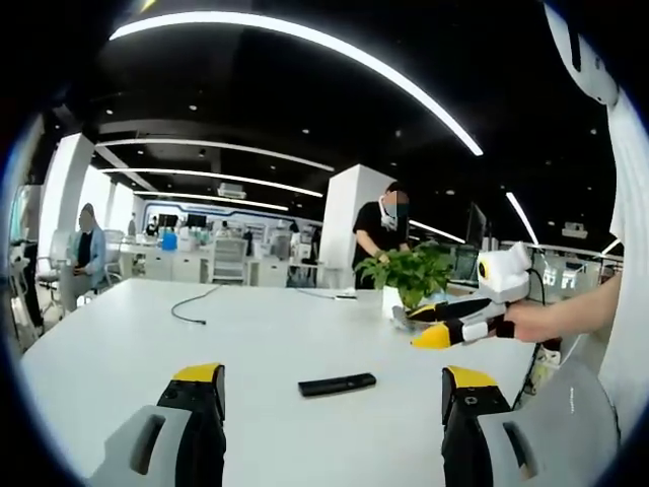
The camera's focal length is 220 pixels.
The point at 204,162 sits 3252 mm from the camera.
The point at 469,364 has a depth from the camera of 441 mm.
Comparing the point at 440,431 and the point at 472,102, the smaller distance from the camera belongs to the point at 440,431.
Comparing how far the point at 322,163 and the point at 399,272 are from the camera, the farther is the point at 322,163.
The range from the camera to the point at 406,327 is 688 mm.
